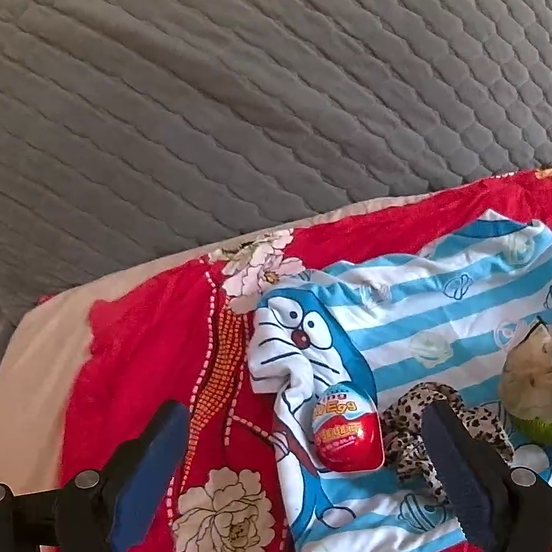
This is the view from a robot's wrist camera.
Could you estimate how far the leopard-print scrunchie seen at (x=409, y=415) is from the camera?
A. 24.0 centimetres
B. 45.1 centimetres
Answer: A
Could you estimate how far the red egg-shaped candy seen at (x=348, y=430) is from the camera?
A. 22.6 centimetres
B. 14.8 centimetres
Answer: A
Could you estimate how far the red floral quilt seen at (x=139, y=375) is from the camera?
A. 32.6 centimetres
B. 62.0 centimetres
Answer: A
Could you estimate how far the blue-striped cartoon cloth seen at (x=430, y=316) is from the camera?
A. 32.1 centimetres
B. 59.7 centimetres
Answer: A
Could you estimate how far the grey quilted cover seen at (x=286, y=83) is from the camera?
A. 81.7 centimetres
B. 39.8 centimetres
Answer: B
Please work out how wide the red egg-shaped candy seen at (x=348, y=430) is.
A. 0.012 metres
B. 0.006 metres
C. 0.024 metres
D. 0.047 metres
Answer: D
